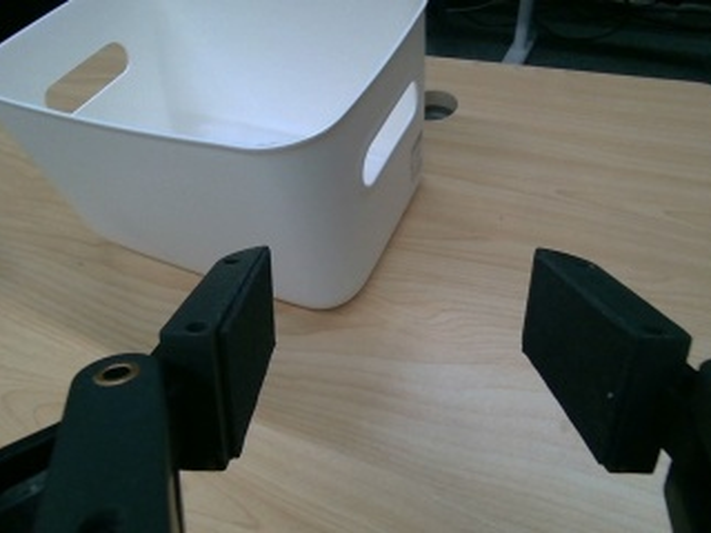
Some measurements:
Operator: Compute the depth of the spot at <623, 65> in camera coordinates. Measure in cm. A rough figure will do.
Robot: About 151 centimetres
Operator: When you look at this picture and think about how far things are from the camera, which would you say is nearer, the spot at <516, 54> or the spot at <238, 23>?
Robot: The spot at <238, 23>
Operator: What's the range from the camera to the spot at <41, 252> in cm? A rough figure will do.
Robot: About 41 centimetres
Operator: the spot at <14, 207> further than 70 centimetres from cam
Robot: Nope
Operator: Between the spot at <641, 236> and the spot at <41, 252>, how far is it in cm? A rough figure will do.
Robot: About 47 centimetres
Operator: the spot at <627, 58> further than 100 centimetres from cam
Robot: Yep
